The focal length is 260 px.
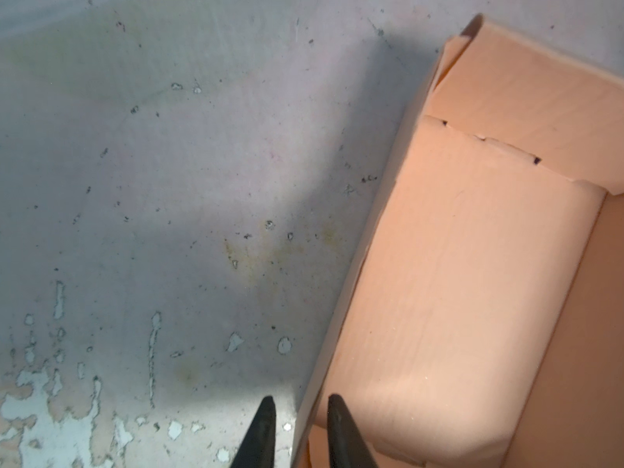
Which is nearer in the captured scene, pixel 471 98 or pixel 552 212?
pixel 471 98

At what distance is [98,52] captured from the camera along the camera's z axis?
121 mm

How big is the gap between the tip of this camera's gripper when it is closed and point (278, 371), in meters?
0.032

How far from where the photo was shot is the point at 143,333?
0.117 m

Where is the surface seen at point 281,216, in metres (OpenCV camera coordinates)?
(-0.015, -0.007, 0.123)

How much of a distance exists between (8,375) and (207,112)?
15.0 cm

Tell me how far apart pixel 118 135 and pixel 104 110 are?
0.012 metres

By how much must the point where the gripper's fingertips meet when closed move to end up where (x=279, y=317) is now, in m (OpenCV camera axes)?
(-0.010, -0.021, 0.031)

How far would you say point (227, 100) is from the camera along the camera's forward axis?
0.406 feet

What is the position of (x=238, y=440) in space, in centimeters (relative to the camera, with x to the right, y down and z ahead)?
(-3.5, 9.3, 11.7)

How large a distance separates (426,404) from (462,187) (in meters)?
0.096

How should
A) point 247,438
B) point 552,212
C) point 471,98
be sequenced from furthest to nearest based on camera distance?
point 552,212 → point 471,98 → point 247,438

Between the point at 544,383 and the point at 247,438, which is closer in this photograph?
the point at 247,438

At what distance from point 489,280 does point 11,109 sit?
23.3cm

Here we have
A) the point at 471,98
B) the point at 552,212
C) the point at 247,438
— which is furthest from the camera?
the point at 552,212

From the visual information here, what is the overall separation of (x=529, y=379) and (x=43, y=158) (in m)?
0.247

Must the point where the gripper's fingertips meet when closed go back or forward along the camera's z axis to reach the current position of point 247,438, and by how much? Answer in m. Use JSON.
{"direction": "back", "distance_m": 0.018}

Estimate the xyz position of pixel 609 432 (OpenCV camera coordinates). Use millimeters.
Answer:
(111, 69, 98)

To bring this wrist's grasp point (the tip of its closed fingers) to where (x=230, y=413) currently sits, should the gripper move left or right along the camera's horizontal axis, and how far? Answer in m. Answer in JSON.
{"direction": "left", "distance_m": 0.034}

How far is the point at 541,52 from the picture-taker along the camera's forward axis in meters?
0.087

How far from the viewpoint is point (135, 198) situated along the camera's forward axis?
120mm

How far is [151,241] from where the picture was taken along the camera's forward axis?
0.119 metres

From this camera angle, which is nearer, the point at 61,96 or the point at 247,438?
the point at 247,438

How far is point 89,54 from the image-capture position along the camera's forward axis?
0.121 metres

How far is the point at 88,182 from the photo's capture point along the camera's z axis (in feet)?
0.390

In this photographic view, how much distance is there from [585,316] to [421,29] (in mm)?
139

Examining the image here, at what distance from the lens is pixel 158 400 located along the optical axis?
4.58 inches
